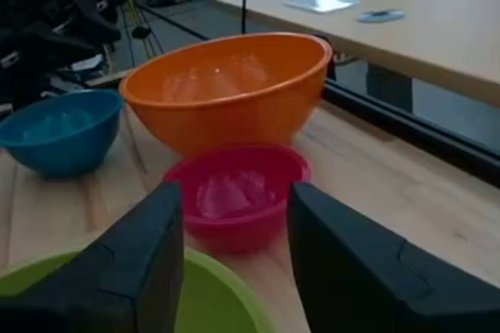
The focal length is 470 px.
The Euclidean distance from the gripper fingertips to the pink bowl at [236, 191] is 30.4 centimetres.
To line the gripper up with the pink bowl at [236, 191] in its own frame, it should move 3.0 centimetres right and 14.7 centimetres down.
